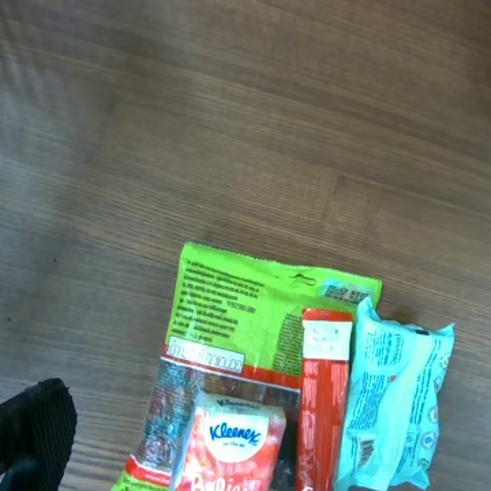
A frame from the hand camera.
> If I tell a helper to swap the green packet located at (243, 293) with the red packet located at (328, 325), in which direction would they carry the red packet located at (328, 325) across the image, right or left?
left
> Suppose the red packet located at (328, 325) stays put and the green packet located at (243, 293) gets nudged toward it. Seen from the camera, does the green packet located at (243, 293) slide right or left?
right
